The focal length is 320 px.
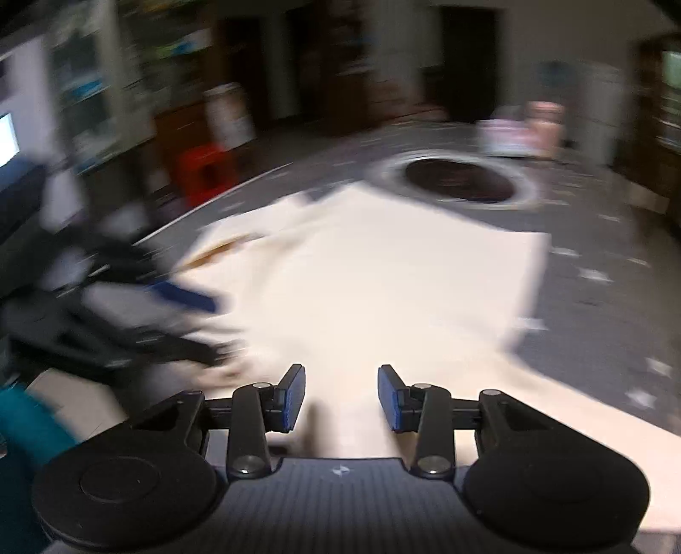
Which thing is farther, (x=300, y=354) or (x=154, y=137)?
(x=154, y=137)

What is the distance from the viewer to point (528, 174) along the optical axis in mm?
546

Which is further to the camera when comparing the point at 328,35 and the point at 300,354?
the point at 328,35

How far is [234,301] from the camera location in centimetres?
28.2

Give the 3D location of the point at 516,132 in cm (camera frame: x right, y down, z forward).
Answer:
(41.9, -38.5, 59.3)

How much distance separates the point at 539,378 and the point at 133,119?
1.95 meters

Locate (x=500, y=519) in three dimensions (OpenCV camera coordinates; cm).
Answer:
(2.6, 3.7, 3.7)

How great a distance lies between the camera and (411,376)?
211mm

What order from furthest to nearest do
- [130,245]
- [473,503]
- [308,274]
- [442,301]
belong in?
[308,274] > [442,301] > [130,245] > [473,503]

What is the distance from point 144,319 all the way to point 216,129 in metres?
2.21

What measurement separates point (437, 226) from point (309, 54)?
13.332ft

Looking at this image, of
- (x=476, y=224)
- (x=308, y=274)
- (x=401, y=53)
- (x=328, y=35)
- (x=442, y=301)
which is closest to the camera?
(x=442, y=301)

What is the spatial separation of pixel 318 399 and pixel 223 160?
2100 millimetres

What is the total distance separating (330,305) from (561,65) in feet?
16.25

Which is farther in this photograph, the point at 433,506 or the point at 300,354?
the point at 300,354

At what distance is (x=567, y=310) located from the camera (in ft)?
0.83

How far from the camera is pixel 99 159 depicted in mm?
1206

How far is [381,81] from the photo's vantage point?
3.55 m

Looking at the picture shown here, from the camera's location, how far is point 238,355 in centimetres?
23.6

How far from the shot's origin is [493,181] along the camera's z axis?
0.51 meters

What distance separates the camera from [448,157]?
0.63m

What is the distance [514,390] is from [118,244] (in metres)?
0.31

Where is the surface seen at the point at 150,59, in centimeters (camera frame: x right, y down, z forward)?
(-133.2, -165.3, 145.1)
